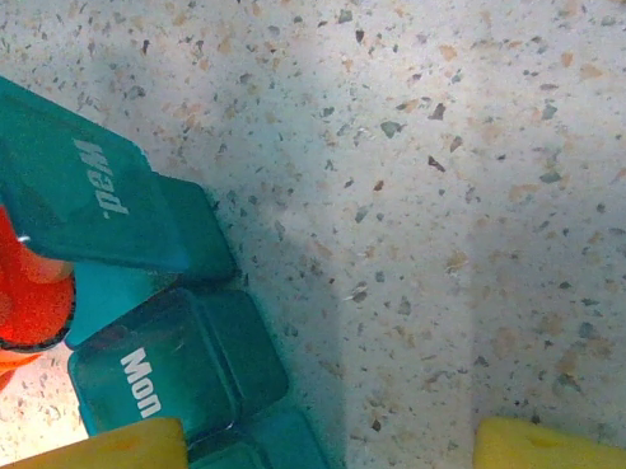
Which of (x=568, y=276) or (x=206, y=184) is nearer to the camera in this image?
(x=568, y=276)

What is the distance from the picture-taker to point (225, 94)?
0.120 m

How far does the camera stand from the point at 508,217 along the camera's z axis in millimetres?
91

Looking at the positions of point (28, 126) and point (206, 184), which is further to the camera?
point (206, 184)

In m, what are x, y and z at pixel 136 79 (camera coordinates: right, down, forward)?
(-0.046, -0.041, 0.133)

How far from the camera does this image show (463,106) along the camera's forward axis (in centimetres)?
9.5

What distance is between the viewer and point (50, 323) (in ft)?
0.287

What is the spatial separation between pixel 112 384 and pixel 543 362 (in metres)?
0.084

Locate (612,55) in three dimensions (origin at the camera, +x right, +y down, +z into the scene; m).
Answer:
(0.051, -0.031, 0.085)

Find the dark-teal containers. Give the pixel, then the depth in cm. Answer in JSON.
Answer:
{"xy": [187, 367], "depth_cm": 9.5}

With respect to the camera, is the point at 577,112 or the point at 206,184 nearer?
the point at 577,112

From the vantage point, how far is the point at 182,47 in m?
0.126

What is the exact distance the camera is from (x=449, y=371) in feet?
0.311

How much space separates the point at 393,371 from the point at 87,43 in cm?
12.1

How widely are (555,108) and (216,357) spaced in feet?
0.252

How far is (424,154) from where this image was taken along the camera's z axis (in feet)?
0.323

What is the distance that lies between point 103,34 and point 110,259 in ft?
0.279

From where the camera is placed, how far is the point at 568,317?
86 mm
